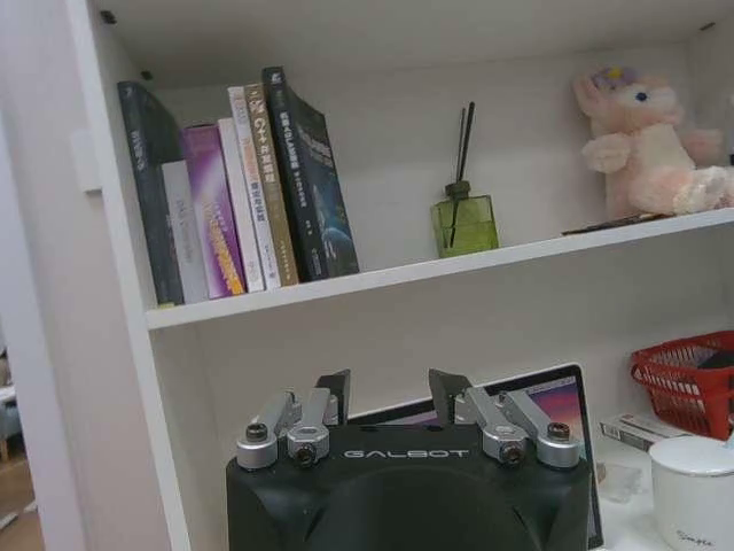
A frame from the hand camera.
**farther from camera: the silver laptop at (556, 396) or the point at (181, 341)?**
The point at (181, 341)

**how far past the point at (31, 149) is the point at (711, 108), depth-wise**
0.167m

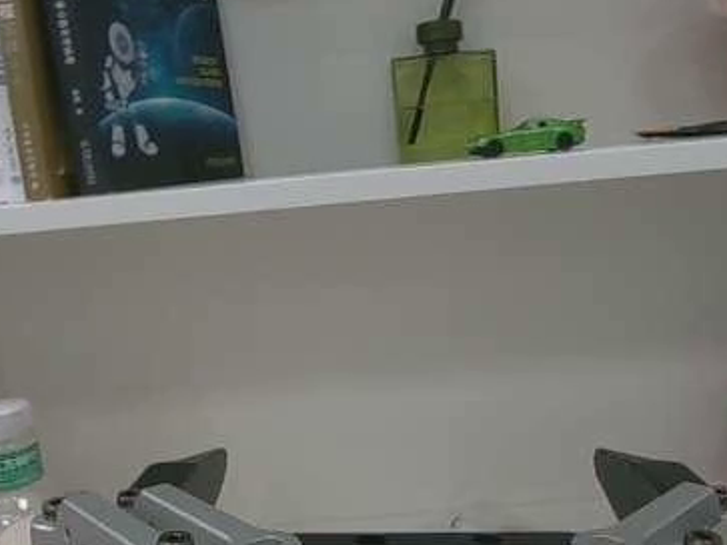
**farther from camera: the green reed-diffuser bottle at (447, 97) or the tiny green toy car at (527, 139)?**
The green reed-diffuser bottle

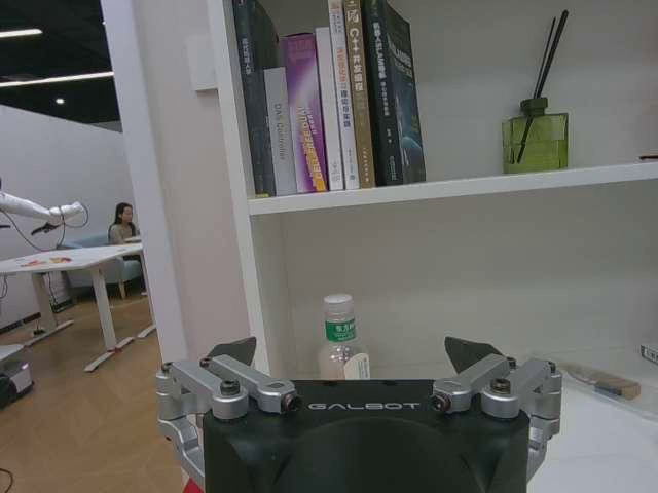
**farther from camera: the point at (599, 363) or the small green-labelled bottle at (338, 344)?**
The point at (599, 363)

